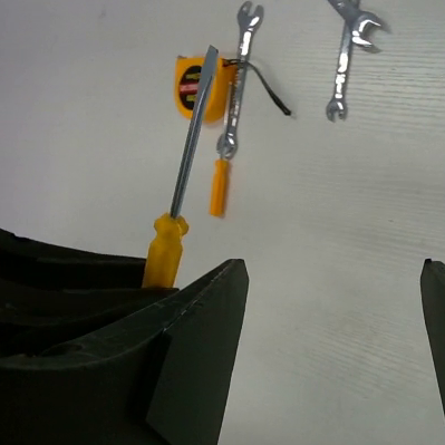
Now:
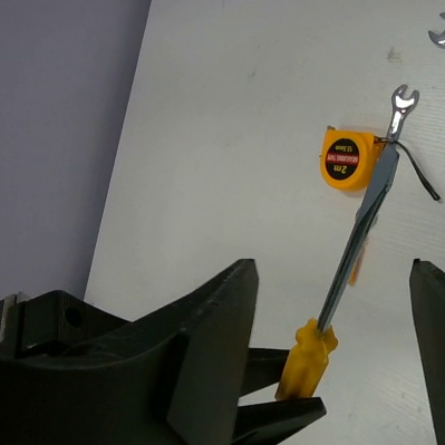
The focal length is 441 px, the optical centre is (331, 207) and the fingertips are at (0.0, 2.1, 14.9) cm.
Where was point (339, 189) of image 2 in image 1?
[194, 119]
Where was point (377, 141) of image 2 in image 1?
[227, 64]
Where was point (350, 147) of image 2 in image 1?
[200, 74]
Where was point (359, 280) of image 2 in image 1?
[228, 212]
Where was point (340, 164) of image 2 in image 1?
[193, 93]
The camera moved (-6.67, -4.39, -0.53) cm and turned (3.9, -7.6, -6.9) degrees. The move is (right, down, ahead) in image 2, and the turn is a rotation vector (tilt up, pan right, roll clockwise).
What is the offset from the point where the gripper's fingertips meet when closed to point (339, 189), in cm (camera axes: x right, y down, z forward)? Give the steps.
Same point in image 1: (194, 119)
Lens distortion: small
Without the rotation = (194, 119) rotated by (-3.9, 7.6, 6.9) degrees = (266, 140)
Disparity in x = 266 − 339 = -73 px
Pixels from centre = 266 − 331 = -65 px
Depth = (focal length × move right − pixels from centre × move ahead) / disparity = (441 × (-6.67) − (-65) × (-0.53)) / (-73) = (-2941.47 − 34.45) / (-73) = -2975.92 / (-73) = 40.8 cm
Right of the camera = (x − centre x) × depth / focal length = (339 − 331) × 40.8 / 441 = 0.7 cm
Down from the camera = (y − centre y) × depth / focal length = (189 − 207) × 40.8 / 441 = -1.7 cm
Offset = (right, down, depth) − fingertips = (0.7, -1.7, 40.8) − (0.0, 2.1, 14.9) = (0.7, -3.8, 25.9) cm
Between the fingers? no
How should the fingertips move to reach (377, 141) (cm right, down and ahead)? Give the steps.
Same point in image 1: (227, 64)
Lens distortion: small
Without the rotation = (227, 64) rotated by (-3.9, 7.6, 6.9) degrees = (304, 91)
Disparity in x = 304 − 377 = -73 px
Pixels from centre = 304 − 331 = -27 px
Depth = (focal length × move right − pixels from centre × move ahead) / disparity = (441 × (-6.67) − (-27) × (-0.53)) / (-73) = (-2941.47 − 14.31) / (-73) = -2955.78 / (-73) = 40.5 cm
Right of the camera = (x − centre x) × depth / focal length = (377 − 331) × 40.5 / 441 = 4.2 cm
Down from the camera = (y − centre y) × depth / focal length = (141 − 207) × 40.5 / 441 = -6.1 cm
Offset = (right, down, depth) − fingertips = (4.2, -6.1, 40.5) − (0.0, 2.1, 14.9) = (4.2, -8.2, 25.6) cm
Between the fingers? no
